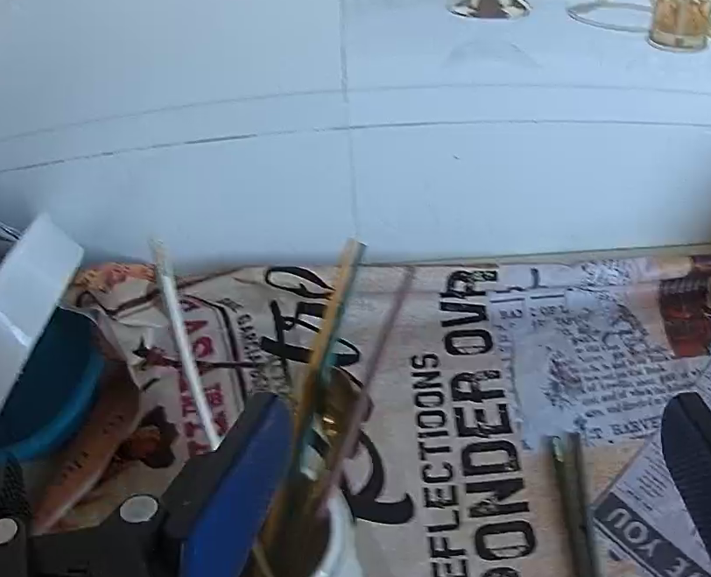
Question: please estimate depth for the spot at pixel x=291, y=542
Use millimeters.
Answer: approx. 259 mm

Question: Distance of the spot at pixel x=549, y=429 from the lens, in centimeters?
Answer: approx. 36.4 cm

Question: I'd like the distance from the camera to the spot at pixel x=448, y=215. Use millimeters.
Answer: approx. 418 mm

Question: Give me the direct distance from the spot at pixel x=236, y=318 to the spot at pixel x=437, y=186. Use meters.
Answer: approx. 0.208 m

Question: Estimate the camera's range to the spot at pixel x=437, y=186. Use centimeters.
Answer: approx. 40.0 cm

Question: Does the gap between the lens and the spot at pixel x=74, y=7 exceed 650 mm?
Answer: no

